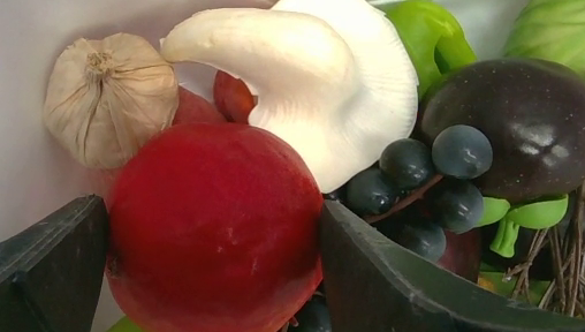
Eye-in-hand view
What's the depth to the point at column 397, row 93? Use a full sentence. Answer: The camera sees the point at column 397, row 93 at a depth of 0.197 m.
Which one is more in the foreground, the point at column 57, row 247 or the point at column 195, row 74? Use a full sentence. Answer: Between the point at column 57, row 247 and the point at column 195, row 74, the one closer to the camera is the point at column 57, row 247.
If I'm looking through this camera, how far away is the point at column 469, row 54? Use a full sentence. Answer: Measured from the camera, the point at column 469, row 54 is 0.240 m away.
